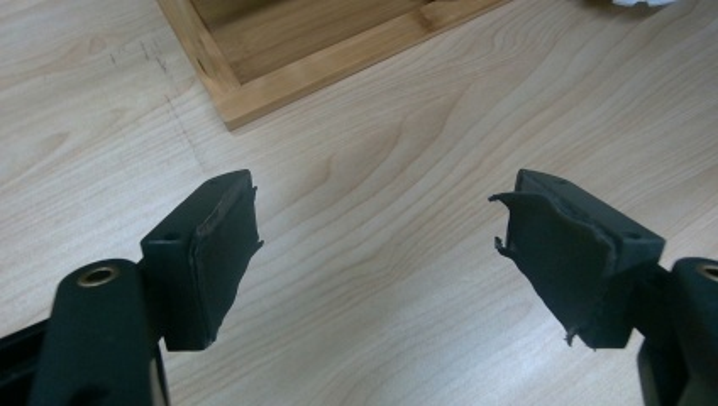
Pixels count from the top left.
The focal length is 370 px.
> What's the depth of the point at <341, 78> in this frame? Answer in inches.
10 in
> Identify whichever of the point at <346, 241> and the point at <530, 115> lies farther from the camera.
The point at <530, 115>
> quick q: the point at <236, 21> farther from cam than the point at <192, 183>? Answer yes or no.
Yes
> Determine the distance from the point at <192, 183> to the point at <474, 222>. Answer in inches.
7 in
> The point at <474, 222> is how far from the camera? Answer in inches.
8 in
> distance from the point at <341, 78> to the point at <346, 241>? Answer in inches.
4 in
> Give an estimate of the distance between the point at <236, 21> and the point at <546, 131>. Answer in inches.
9 in
